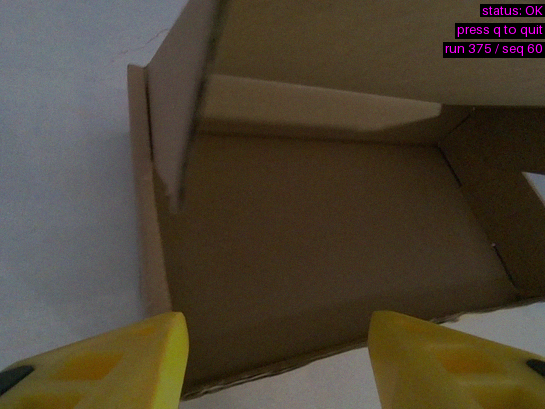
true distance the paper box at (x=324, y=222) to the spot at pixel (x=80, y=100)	0.180 meters
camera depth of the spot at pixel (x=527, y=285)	0.255 meters
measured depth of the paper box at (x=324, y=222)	0.229 meters
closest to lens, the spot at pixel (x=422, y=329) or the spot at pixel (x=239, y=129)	the spot at pixel (x=422, y=329)
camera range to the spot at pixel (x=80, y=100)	0.216 meters
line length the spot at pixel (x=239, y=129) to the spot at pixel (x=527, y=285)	0.247 meters
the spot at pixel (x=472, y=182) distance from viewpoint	0.290 meters
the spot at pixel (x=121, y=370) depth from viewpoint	0.063 meters
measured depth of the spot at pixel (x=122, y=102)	0.227 meters
